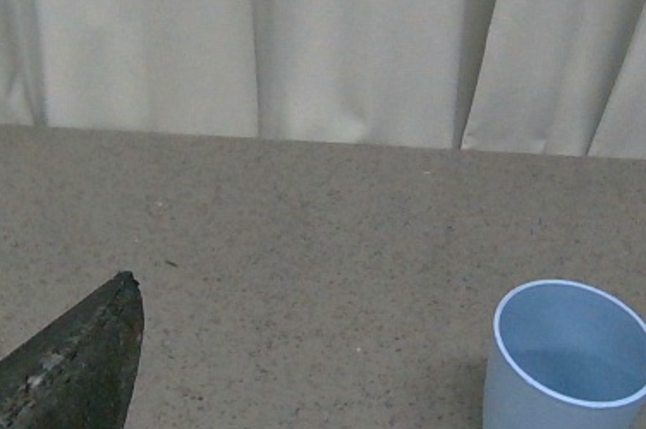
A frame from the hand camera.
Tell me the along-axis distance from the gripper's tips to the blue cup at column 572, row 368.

About 19.8 cm.

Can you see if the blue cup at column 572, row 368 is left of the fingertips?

No.

